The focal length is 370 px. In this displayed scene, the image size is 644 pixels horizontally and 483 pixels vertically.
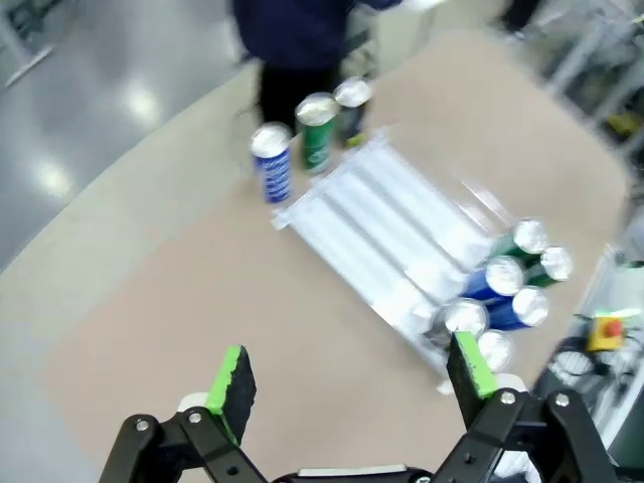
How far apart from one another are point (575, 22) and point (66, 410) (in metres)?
4.007

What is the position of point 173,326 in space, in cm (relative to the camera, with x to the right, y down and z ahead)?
(-22.0, 12.0, 50.6)

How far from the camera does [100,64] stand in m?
1.937

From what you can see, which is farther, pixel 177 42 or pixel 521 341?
pixel 177 42

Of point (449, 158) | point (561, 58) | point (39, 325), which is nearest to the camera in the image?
point (449, 158)

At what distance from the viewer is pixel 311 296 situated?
21.01 inches

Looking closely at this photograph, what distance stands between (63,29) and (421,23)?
286.5cm

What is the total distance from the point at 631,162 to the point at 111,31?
3679mm

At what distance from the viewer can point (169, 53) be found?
1.963 m

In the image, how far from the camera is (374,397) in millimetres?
487

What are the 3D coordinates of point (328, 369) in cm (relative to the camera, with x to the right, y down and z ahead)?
(1.0, 17.5, 49.8)

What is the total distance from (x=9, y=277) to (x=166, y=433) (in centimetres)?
202.6

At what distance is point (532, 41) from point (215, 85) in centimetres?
224.6

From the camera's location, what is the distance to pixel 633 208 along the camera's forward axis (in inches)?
65.12

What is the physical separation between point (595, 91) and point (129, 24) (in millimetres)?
3430

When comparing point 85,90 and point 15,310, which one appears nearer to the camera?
point 15,310

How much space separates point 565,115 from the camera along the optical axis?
697 mm

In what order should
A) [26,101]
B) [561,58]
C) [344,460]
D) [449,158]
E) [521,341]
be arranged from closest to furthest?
[344,460] < [521,341] < [449,158] < [561,58] < [26,101]

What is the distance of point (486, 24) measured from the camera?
6.880ft

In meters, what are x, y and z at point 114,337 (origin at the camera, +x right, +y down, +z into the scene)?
(-0.322, 0.142, 0.493)

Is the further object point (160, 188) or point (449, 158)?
point (160, 188)

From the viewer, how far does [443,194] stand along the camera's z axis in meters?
0.600

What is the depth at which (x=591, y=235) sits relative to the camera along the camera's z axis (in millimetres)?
594
